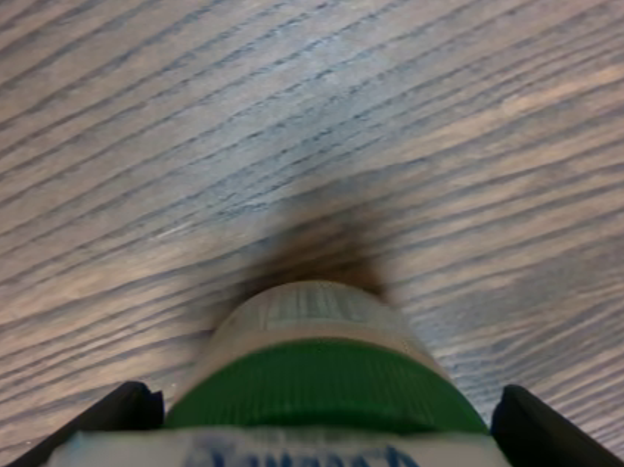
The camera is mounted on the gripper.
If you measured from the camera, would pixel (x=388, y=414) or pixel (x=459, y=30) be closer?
pixel (x=388, y=414)
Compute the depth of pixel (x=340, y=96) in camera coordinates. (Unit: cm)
15.1
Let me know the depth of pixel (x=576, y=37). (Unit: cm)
14.7
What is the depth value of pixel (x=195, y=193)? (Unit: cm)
15.4
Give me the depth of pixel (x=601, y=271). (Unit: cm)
15.4
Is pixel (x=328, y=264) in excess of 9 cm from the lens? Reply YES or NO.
YES
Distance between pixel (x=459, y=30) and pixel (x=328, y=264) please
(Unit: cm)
8.4
